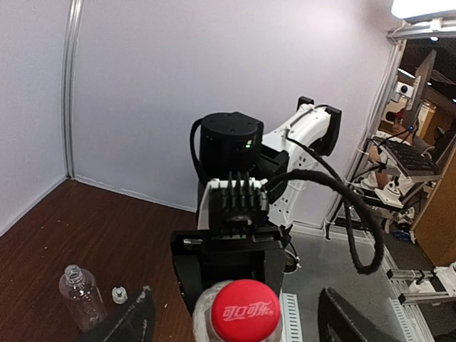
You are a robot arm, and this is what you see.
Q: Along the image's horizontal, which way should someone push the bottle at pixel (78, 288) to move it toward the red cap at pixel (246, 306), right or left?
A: right
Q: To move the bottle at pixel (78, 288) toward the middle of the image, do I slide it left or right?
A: right
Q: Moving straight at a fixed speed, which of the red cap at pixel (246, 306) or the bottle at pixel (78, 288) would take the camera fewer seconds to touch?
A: the red cap
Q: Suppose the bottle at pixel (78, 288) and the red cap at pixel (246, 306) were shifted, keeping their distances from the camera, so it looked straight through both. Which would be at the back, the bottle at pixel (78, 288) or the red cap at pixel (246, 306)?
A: the bottle
